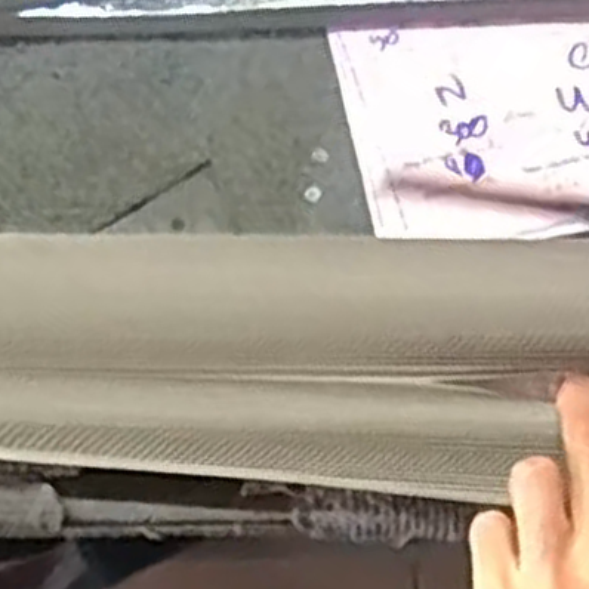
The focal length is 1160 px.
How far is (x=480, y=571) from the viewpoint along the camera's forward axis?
0.388 metres

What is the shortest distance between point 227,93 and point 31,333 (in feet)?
0.432

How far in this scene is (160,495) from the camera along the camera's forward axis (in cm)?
41.4

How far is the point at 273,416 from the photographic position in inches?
15.98

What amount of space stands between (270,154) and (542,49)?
0.395ft

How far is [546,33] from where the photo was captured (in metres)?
0.486

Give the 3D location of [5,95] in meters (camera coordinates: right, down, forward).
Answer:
(-0.118, -0.081, 0.469)

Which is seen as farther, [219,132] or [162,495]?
[219,132]

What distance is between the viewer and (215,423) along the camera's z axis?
1.325 feet

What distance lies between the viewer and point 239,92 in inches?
18.61

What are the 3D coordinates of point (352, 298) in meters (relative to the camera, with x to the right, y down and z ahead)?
(0.021, 0.001, 0.420)

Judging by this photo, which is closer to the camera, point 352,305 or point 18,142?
point 352,305

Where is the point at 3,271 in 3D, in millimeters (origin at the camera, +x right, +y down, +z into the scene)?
(-106, -8, 417)

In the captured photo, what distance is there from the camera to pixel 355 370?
0.413 meters

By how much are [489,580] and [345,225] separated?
5.72 inches

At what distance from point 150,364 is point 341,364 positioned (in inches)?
2.67

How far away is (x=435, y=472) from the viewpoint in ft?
1.318

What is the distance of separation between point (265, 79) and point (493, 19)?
9.5cm

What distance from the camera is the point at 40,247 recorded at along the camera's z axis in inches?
16.60

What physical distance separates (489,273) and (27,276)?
167 millimetres

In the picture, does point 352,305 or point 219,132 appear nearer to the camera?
point 352,305
